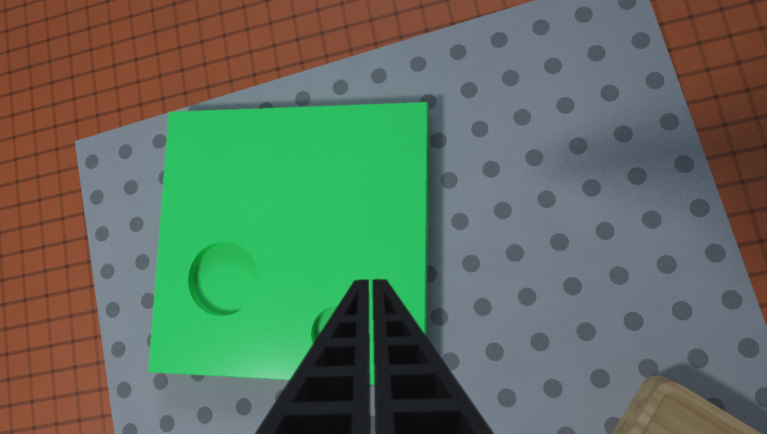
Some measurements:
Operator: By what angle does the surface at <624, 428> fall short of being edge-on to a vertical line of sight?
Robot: 0 degrees
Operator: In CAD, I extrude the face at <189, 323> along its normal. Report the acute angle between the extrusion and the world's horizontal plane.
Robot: 90 degrees
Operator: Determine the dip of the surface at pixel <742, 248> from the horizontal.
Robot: 3 degrees
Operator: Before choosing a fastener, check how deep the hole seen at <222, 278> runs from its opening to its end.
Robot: 0.6 cm
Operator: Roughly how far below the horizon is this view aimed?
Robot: 78 degrees
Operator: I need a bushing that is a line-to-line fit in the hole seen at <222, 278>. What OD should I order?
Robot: 3.9 cm
